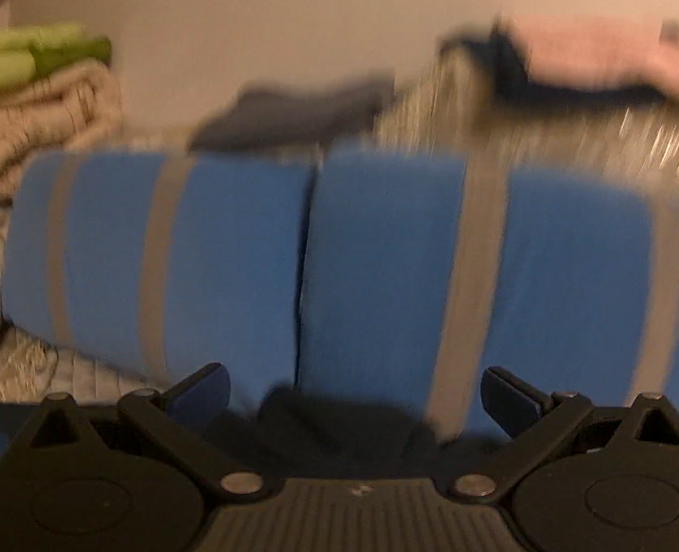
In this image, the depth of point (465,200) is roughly 14.5in.
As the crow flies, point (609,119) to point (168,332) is 23.2in.
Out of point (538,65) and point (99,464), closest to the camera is point (99,464).
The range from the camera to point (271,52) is 25.2in.
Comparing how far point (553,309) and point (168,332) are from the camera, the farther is point (168,332).
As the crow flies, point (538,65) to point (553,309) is 9.9in.
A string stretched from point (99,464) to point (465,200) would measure 14.5in.
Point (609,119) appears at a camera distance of 13.8in.
